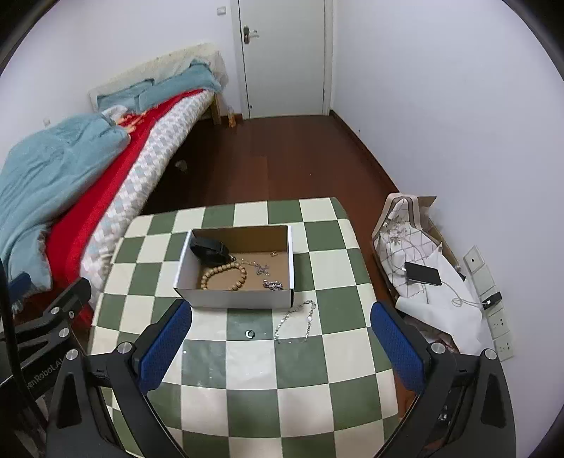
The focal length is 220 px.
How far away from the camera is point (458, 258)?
666 millimetres

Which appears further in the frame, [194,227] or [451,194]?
[451,194]

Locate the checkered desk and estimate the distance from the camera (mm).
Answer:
[300,373], 281 mm

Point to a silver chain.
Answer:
[294, 322]

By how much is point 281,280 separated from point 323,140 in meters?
1.65

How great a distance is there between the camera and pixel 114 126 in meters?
0.72

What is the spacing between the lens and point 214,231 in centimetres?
37.7

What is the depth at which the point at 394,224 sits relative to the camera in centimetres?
74.5

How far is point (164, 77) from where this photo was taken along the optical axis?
4.751 feet

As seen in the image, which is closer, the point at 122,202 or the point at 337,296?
the point at 337,296

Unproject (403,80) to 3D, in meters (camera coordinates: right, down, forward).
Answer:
(0.643, -0.829, 0.771)

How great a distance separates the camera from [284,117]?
6.811 feet

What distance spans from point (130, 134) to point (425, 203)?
1.48 meters

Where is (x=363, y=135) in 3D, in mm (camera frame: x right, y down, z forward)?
(642, -805, 1462)

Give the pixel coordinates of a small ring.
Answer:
(250, 333)

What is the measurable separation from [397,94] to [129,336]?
1.47 metres

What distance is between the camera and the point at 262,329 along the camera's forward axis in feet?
1.08

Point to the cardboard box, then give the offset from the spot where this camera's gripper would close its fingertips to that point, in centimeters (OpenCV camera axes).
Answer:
(233,301), offset (-7.5, 6.1, 19.7)

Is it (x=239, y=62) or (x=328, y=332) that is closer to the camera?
(x=328, y=332)

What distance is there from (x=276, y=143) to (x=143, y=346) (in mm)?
1803

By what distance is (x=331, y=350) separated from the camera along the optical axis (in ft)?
0.99
